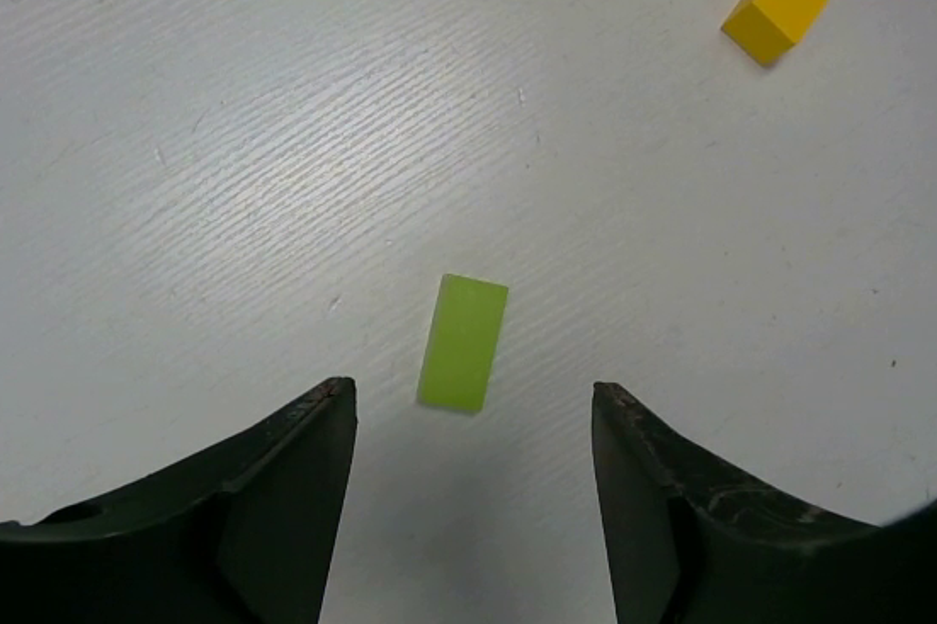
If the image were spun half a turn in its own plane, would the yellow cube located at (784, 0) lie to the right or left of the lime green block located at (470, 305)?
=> left
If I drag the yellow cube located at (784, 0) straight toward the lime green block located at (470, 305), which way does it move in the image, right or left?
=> left
